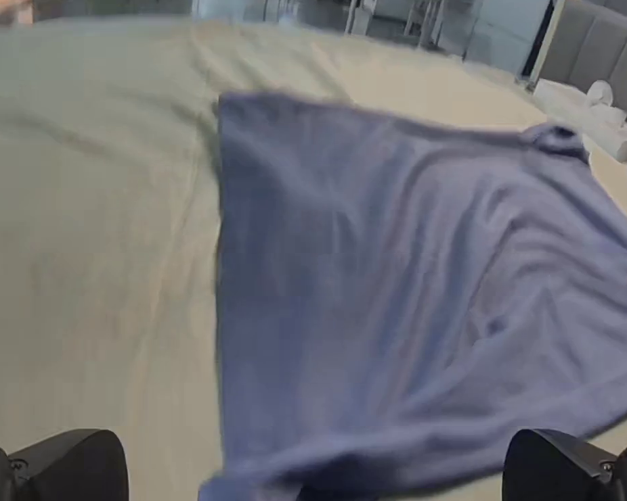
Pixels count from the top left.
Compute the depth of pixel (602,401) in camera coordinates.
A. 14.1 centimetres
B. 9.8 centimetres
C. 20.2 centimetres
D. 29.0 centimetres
C. 20.2 centimetres

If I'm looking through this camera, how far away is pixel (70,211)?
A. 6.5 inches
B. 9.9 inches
B. 9.9 inches

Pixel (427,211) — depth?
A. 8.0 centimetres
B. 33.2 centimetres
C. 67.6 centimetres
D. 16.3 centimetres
B. 33.2 centimetres

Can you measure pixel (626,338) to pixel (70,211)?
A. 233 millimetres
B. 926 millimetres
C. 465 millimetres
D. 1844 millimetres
C. 465 millimetres

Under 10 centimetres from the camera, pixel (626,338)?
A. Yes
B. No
B. No

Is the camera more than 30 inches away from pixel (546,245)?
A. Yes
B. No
B. No

